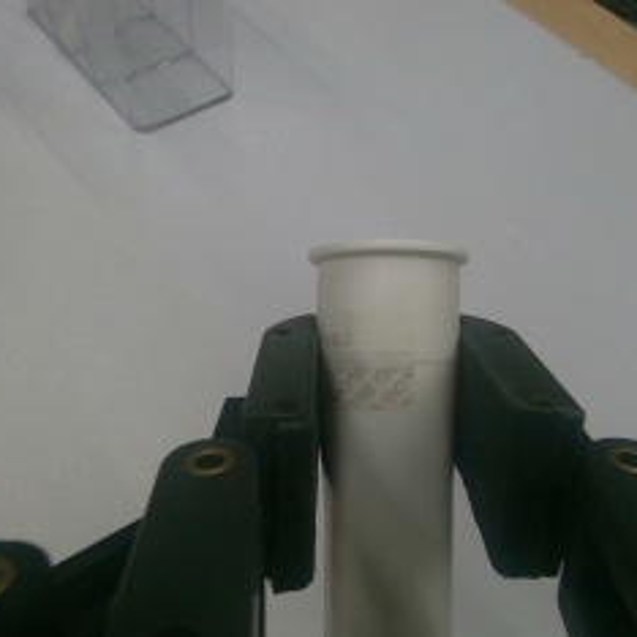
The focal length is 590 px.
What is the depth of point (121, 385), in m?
0.221
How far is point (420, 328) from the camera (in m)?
0.083
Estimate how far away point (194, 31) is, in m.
0.270
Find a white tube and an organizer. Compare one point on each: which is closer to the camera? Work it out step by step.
White tube: at (387, 409), depth: about 8.1 cm
Organizer: at (140, 53), depth: about 26.5 cm
Compare the depths: 8.1 < 26.5
Closer to the camera: white tube
